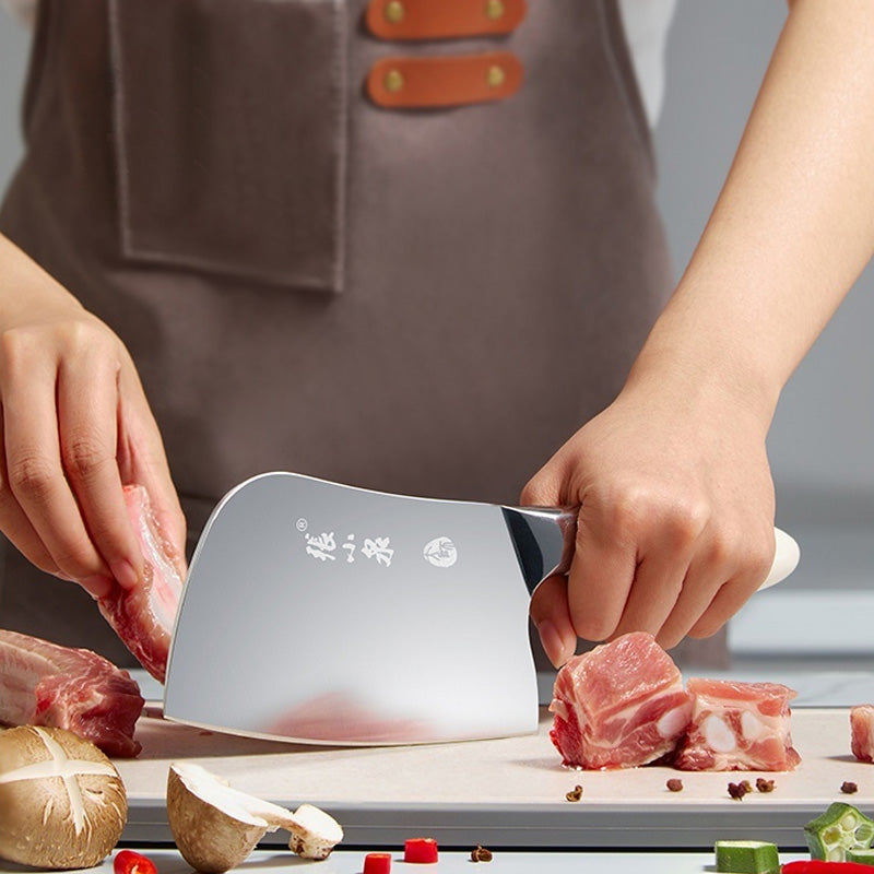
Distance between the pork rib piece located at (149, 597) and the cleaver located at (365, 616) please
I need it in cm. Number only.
11.8
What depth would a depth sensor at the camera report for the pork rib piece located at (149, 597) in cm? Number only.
115.9
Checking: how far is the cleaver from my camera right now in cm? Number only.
110.9
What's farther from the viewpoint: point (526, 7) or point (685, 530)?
point (526, 7)
